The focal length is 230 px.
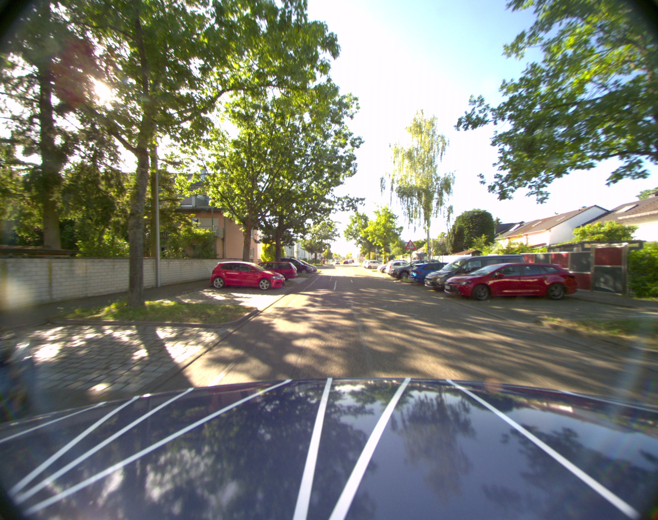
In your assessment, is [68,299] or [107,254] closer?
[68,299]

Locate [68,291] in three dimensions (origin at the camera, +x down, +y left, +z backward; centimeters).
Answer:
(96, 863, -762)

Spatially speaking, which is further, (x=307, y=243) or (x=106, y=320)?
(x=307, y=243)

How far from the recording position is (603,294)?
972 cm

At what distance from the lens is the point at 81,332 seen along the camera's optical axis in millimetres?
5356

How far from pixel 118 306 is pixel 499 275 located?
13.4m

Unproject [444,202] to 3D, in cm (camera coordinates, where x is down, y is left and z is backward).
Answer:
(-435, -833, -1688)

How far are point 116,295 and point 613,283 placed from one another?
2011 cm

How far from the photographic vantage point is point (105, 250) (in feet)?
31.2

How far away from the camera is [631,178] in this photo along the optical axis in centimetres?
531

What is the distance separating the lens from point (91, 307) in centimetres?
742

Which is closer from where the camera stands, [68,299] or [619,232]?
[68,299]

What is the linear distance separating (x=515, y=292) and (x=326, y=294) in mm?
7642

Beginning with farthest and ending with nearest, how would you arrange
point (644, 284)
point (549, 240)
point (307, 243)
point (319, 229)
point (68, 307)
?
point (319, 229) → point (307, 243) → point (549, 240) → point (644, 284) → point (68, 307)

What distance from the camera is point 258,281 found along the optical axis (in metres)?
12.0

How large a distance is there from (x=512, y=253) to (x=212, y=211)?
26210 millimetres

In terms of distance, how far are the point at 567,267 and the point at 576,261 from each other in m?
0.55

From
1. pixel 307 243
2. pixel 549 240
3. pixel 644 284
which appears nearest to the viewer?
pixel 644 284

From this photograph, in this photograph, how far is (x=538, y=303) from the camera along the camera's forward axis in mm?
9201

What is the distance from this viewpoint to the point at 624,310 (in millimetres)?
7372

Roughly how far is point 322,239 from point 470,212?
39.1 meters

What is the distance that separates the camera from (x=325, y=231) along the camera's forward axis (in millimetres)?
70377

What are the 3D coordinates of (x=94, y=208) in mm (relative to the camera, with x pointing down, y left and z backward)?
(-1906, 8340, -8158)
